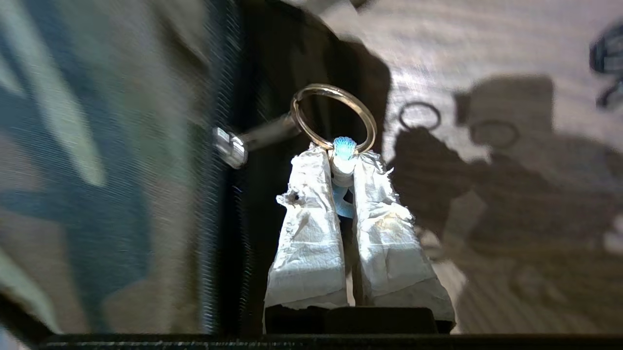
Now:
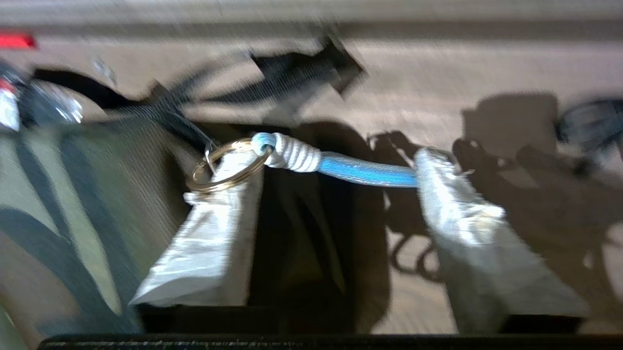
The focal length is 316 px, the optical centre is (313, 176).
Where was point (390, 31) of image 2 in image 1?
out of view
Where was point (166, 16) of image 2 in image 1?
out of view
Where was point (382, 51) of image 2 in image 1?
out of view
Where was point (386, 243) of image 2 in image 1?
hidden
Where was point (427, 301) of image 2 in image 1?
hidden
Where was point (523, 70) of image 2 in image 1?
out of view
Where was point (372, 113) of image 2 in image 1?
[381, 25]
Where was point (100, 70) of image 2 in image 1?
out of view
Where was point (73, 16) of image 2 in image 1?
out of view
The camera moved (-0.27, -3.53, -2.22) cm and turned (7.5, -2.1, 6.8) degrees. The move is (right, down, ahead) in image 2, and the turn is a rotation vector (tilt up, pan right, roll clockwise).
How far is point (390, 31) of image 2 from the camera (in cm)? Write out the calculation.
Match in image 1: out of view, so can't triangulate
Depth by eye: about 22.7 cm
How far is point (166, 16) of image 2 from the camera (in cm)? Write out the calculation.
Match in image 1: out of view, so can't triangulate
Depth by eye: about 26.4 cm
